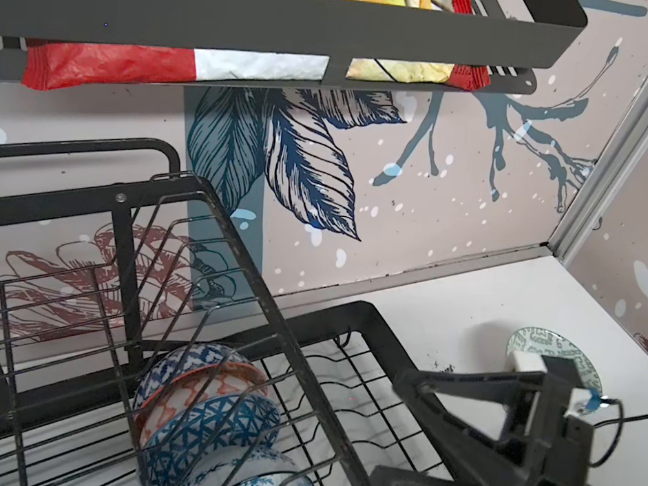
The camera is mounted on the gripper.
Point 63,411 or point 266,55, which one's closer? point 266,55
Could you estimate how far point 356,283 is from the camera in inches? Leave out the unit. 26.6
Give the 3D distance separating point 434,426 and point 349,402. [inches] Leave out the unit. 10.9
How far away from the viewer does point 317,228 sit in inches? Leave out the unit. 23.8
Tell me: point 222,25 or point 349,402, which is nearer the camera? point 222,25
If you stretched a string from point 317,228 straight to point 266,55, how long would it be in inches? Leave out the unit. 13.4
I'd like the distance from the camera to point 434,426. [inches] Leave out the unit. 8.6
